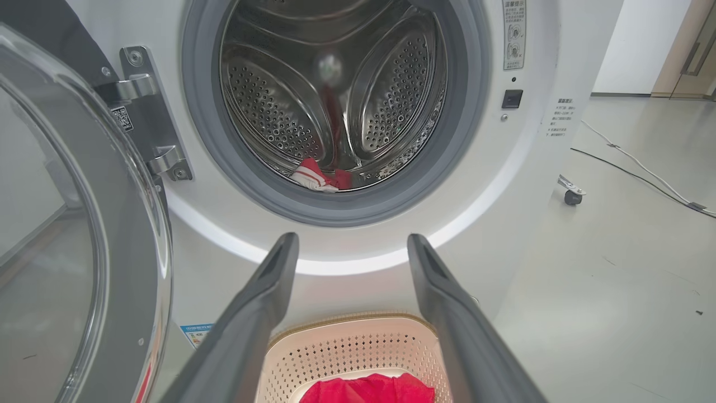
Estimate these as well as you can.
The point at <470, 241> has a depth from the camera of 37.9 cm.
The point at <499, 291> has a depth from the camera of 45.5 cm.
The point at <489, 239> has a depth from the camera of 38.2 cm.
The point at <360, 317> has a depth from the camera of 40.4 cm.
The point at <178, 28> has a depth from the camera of 22.5 cm.
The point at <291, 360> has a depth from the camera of 40.2 cm.
